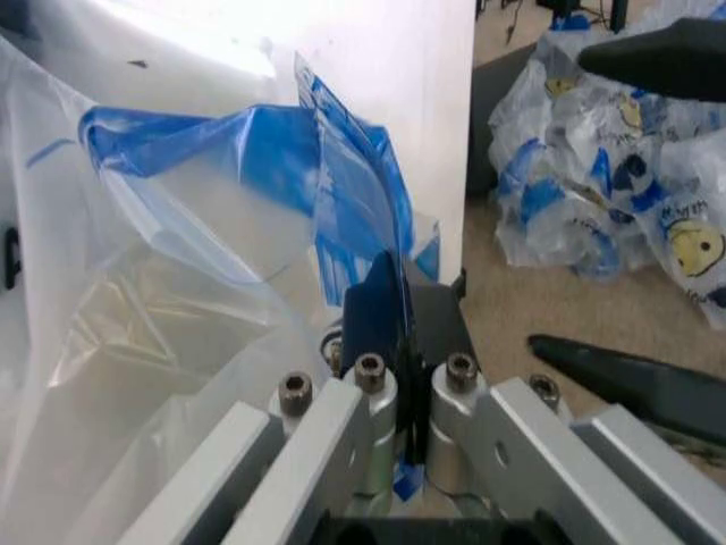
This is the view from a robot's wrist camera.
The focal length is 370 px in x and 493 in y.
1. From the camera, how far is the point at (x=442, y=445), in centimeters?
9.3
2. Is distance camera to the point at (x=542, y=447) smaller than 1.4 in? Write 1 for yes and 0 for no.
0
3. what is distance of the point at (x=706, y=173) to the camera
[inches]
25.1
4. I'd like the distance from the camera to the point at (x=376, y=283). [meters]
0.128
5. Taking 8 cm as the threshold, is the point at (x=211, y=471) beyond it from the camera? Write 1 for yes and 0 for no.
0
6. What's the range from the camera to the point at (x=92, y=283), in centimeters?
23.5
